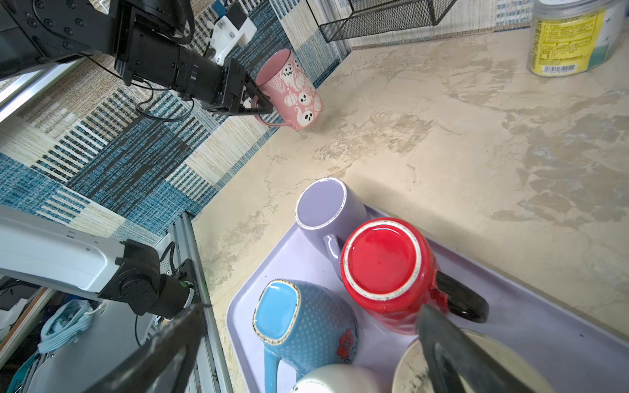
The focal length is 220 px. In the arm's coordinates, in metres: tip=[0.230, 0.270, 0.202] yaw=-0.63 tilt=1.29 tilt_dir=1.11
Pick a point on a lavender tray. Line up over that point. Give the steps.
Lavender tray: at (558, 346)
Spot straight below the gripper: (405, 376)
Offset right in the picture: about 0.121 m
Offset up in the picture: about 0.010 m
Picture right, in the arm's axes = (cos(yaw), sin(yaw)) = (cos(-0.63), sin(-0.63)) = (0.808, -0.589)
Picture up, in the arm's axes = (-sin(yaw), cos(yaw)) = (0.589, 0.808)
Move = offset right * picture right + offset up * picture up = 0.121 * (0.808, -0.589) + 0.010 * (0.589, 0.808) = (0.104, -0.063) m
Goal = tip + move = (0.230, 0.270) + (0.104, -0.063) = (0.334, 0.207) m
Distance to move = sqrt(0.104^2 + (-0.063)^2) = 0.122 m
Lined up to begin with (within 0.02 m)? 0.122 >= 0.02, so no
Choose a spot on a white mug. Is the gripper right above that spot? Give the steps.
White mug: at (335, 378)
Spot straight below the gripper: (405, 376)
Offset right in the picture: about -0.033 m
Offset up in the picture: about -0.008 m
Picture right, in the arm's axes = (cos(yaw), sin(yaw)) = (cos(-0.63), sin(-0.63)) = (0.808, -0.589)
Picture up, in the arm's axes = (-sin(yaw), cos(yaw)) = (0.589, 0.808)
Move = offset right * picture right + offset up * picture up = -0.033 * (0.808, -0.589) + (-0.008) * (0.589, 0.808) = (-0.031, 0.013) m
Goal = tip + move = (0.230, 0.270) + (-0.031, 0.013) = (0.199, 0.283) m
Distance to move = sqrt((-0.031)^2 + 0.013^2) = 0.034 m
Lined up (within 0.02 m)? 0.034 >= 0.02, so no
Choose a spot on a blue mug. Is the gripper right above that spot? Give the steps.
Blue mug: at (304, 321)
Spot straight below the gripper: (405, 376)
Offset right in the picture: about -0.056 m
Offset up in the picture: about 0.030 m
Picture right, in the arm's axes = (cos(yaw), sin(yaw)) = (cos(-0.63), sin(-0.63)) = (0.808, -0.589)
Picture up, in the arm's axes = (-sin(yaw), cos(yaw)) = (0.589, 0.808)
Move = offset right * picture right + offset up * picture up = -0.056 * (0.808, -0.589) + 0.030 * (0.589, 0.808) = (-0.028, 0.057) m
Goal = tip + move = (0.230, 0.270) + (-0.028, 0.057) = (0.202, 0.327) m
Distance to move = sqrt((-0.028)^2 + 0.057^2) = 0.064 m
Lined up (within 0.02 m)? 0.064 >= 0.02, so no
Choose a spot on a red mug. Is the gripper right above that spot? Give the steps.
Red mug: at (394, 280)
Spot straight below the gripper: (405, 376)
Offset right in the picture: about 0.025 m (measured parallel to the ground, though from here the point appears left of the landing spot)
Offset up in the picture: about 0.049 m
Picture right, in the arm's axes = (cos(yaw), sin(yaw)) = (cos(-0.63), sin(-0.63)) = (0.808, -0.589)
Picture up, in the arm's axes = (-sin(yaw), cos(yaw)) = (0.589, 0.808)
Move = offset right * picture right + offset up * picture up = 0.025 * (0.808, -0.589) + 0.049 * (0.589, 0.808) = (0.049, 0.025) m
Goal = tip + move = (0.230, 0.270) + (0.049, 0.025) = (0.279, 0.295) m
Distance to move = sqrt(0.049^2 + 0.025^2) = 0.055 m
Lined up (within 0.02 m)? 0.055 >= 0.02, so no
